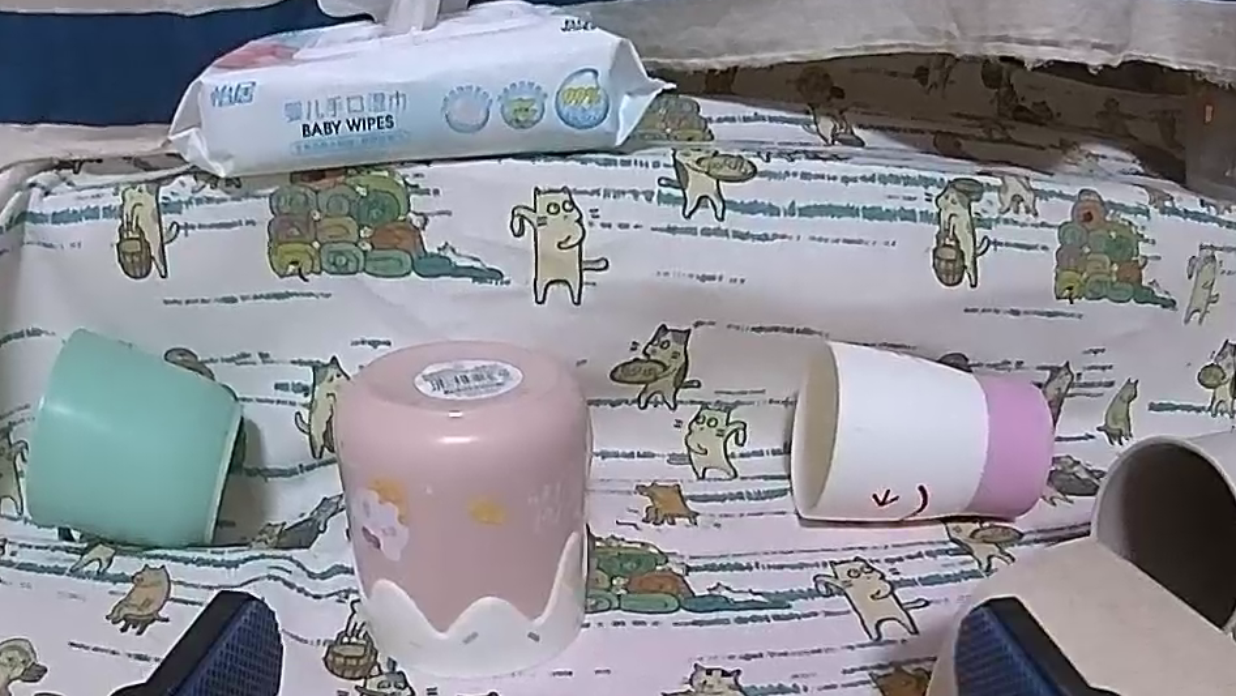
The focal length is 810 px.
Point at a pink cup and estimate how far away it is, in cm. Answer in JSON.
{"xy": [463, 508], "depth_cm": 22.9}
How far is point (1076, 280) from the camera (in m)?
0.384
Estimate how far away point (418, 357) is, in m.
0.273
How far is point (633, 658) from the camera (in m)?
0.261
